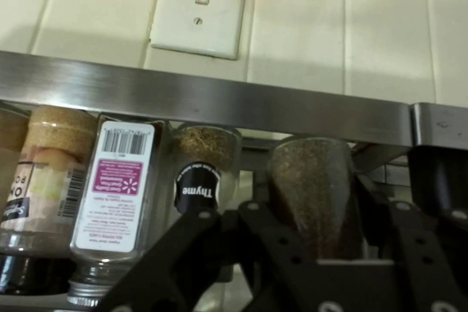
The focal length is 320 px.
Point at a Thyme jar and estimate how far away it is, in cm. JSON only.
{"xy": [203, 173], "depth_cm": 17.8}
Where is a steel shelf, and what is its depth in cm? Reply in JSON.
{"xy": [186, 99], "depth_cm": 15.6}
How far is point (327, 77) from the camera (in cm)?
26.5
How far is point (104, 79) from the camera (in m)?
0.153
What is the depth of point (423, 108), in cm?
17.0
